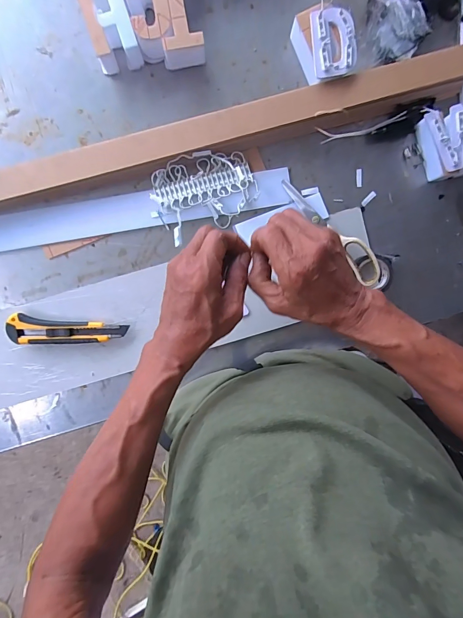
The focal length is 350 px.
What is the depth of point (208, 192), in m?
0.470
